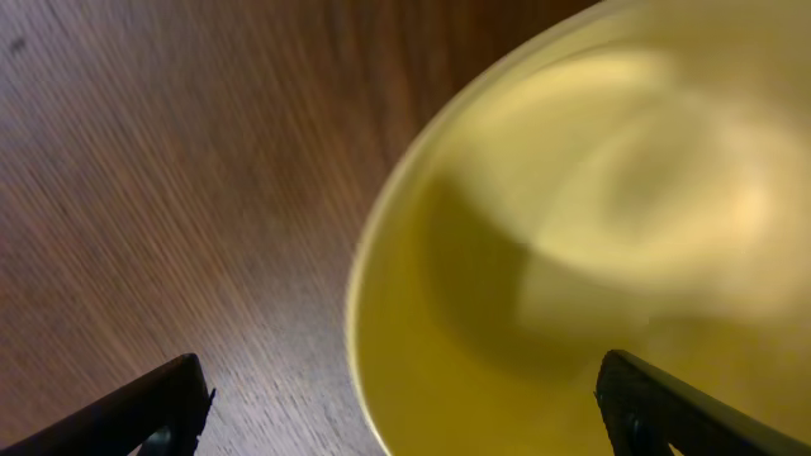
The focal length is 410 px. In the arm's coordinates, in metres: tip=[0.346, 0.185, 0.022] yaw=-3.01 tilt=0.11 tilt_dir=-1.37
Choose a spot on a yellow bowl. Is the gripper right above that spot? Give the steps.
Yellow bowl: pixel (474, 379)
Spot straight below the gripper: (402, 374)
Error right in the picture ≈ 0.022 m
Error up in the picture ≈ -0.020 m
Picture right, in the arm's axes = (cos(yaw), sin(yaw)) = (cos(-3.01), sin(-3.01)) = (-0.991, -0.131)
Picture up, in the arm's axes = (-sin(yaw), cos(yaw)) = (0.131, -0.991)
Move = error right × picture right + error up × picture up = 0.022 × (-0.991, -0.131) + (-0.020) × (0.131, -0.991) = (-0.024, 0.017) m
Goal = tip + move = (0.346, 0.185) + (-0.024, 0.017) = (0.322, 0.202) m
Distance to move = √((-0.024)² + 0.017²) = 0.029 m
Lined up (within 0.02 m)? 0.029 ≥ 0.02, so no
